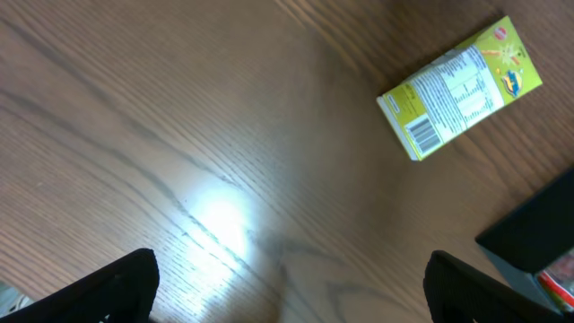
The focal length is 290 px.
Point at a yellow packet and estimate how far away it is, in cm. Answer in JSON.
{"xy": [482, 74], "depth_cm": 28.7}
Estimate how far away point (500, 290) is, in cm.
6.7
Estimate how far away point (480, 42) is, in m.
0.286
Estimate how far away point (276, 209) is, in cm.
33.8
